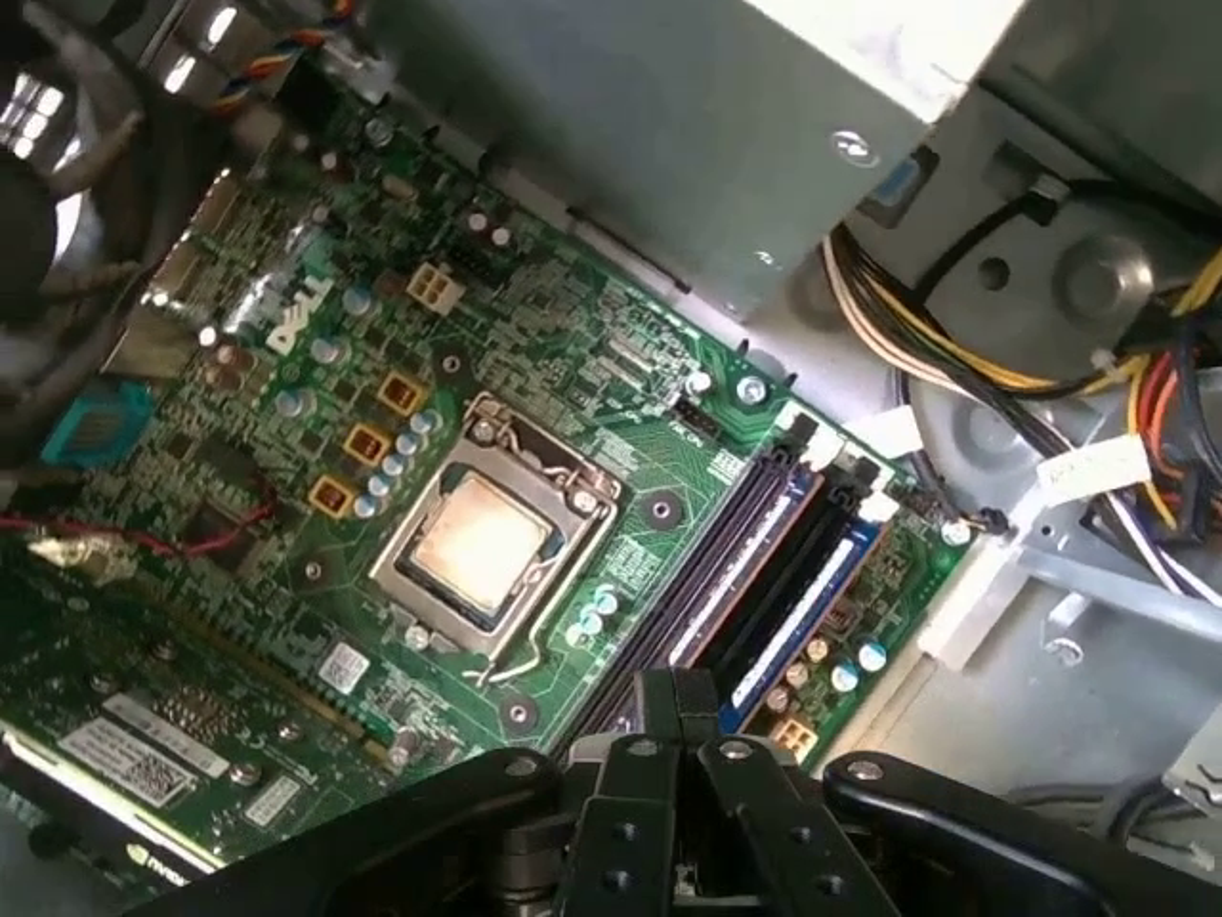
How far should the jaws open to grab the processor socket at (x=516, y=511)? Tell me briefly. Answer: roughly 5.0cm
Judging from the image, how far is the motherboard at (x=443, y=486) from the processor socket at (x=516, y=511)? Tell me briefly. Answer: About 2.2cm.
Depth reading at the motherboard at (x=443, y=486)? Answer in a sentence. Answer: I'd estimate 21.9cm.
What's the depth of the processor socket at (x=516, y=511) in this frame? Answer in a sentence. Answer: It's 21.8cm away.
